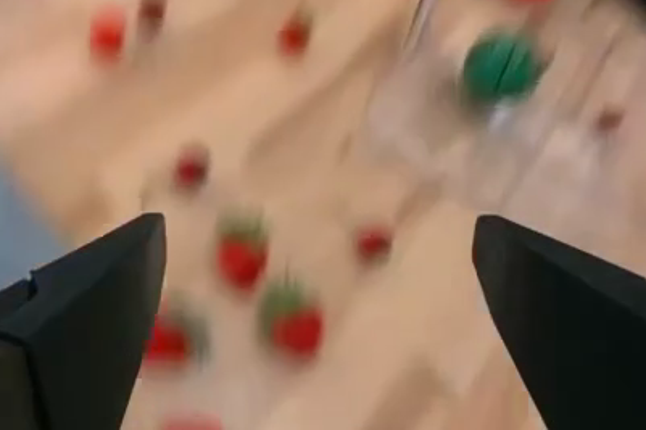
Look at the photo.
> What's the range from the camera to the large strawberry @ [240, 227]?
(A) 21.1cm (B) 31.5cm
(B) 31.5cm
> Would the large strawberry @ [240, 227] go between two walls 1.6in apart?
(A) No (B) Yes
(B) Yes
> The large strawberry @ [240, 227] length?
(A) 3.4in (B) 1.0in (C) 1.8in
(C) 1.8in
